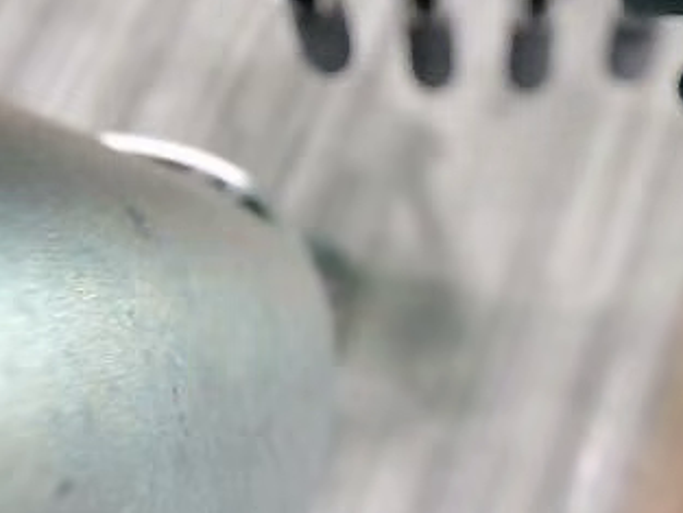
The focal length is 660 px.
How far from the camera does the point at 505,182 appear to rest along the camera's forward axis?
2.022 feet

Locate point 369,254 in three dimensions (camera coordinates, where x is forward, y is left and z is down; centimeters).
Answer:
(60.5, -2.8, -0.2)

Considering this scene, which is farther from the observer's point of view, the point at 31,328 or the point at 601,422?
the point at 601,422

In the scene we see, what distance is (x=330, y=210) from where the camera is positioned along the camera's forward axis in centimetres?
60.3

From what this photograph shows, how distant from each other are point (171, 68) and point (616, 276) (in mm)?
457

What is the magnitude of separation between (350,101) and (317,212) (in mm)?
108

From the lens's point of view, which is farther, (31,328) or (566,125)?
(566,125)

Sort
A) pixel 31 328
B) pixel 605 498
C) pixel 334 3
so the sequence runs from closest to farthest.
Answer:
pixel 31 328, pixel 334 3, pixel 605 498

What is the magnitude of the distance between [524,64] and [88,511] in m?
0.140

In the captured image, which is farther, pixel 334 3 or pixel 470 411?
pixel 470 411

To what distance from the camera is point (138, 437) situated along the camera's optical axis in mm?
110

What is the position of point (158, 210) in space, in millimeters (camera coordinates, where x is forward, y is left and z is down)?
(129, 33, -9)

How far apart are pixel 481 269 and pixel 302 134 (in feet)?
0.681

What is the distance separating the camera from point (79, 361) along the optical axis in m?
0.101

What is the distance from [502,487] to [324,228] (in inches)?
11.39

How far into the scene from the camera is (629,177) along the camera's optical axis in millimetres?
626

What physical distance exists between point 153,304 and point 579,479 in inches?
23.34

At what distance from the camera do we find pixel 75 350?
3.95 inches

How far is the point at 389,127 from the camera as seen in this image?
2.000 feet

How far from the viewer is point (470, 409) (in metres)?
0.606

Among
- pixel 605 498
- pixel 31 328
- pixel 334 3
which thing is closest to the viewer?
pixel 31 328

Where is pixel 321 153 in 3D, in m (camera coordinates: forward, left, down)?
(0.604, 0.015, -0.093)

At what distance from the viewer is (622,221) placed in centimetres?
62.4
